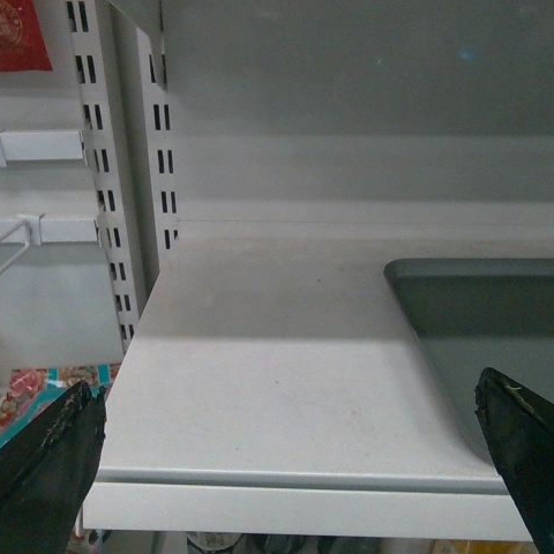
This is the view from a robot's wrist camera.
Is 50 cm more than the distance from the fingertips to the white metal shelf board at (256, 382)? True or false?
True.

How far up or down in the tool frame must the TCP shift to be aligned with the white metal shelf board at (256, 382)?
16.6 cm down.

